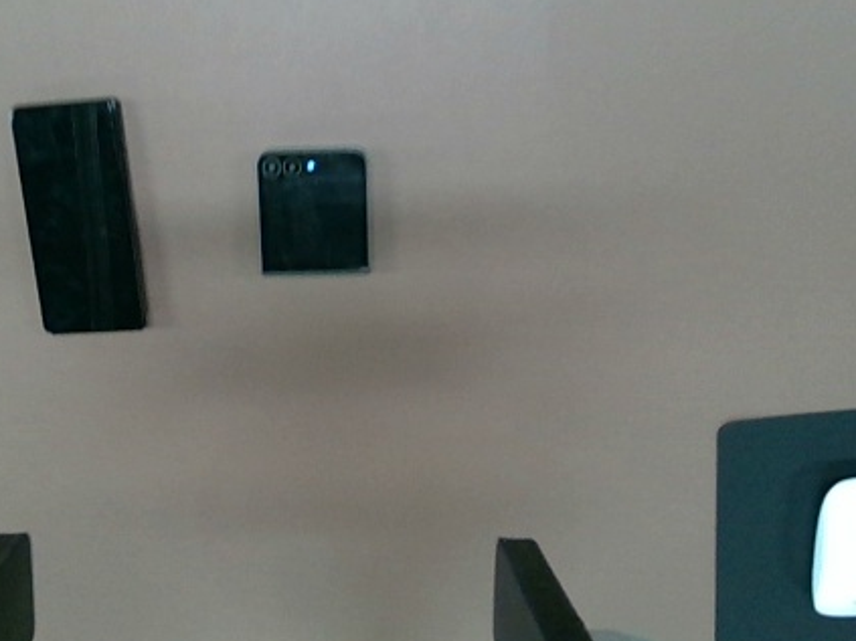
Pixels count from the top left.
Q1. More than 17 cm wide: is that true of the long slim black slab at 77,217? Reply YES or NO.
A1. NO

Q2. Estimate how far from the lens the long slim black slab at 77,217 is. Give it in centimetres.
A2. Depth: 52.4 cm.

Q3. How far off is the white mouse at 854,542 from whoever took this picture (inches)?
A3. It's roughly 21.5 in from the lens.

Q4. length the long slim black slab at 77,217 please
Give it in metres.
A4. That's around 0.155 m.

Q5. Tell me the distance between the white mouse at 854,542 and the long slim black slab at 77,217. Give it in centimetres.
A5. It's about 58.4 cm.

